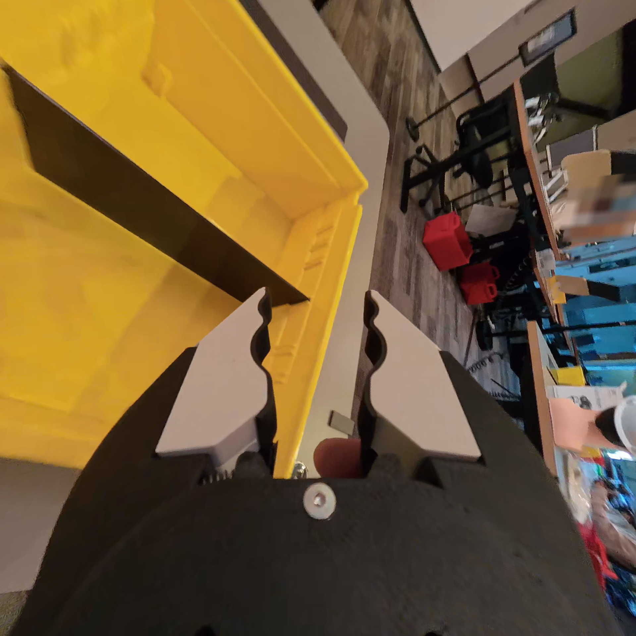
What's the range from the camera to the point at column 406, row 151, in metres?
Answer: 2.532 metres
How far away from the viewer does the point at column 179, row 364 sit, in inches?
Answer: 3.4 inches
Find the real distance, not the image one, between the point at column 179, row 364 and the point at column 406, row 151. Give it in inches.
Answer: 120.1 inches
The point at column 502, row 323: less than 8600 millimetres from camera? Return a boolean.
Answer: true
